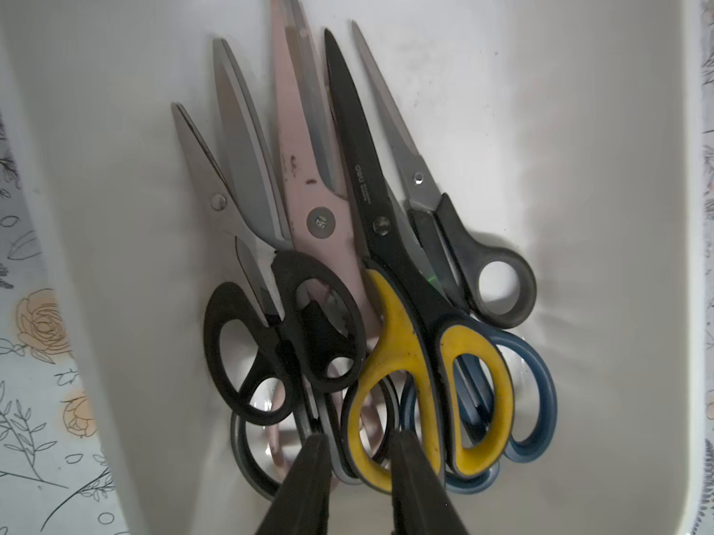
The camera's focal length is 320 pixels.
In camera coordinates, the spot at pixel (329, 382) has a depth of 12.0 cm.
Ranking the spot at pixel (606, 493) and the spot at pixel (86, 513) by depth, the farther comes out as the spot at pixel (86, 513).
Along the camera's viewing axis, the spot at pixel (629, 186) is 10.3 cm out.
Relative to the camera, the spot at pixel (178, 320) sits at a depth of 10.9 cm.
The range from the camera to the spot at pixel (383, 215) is 12.7 cm.
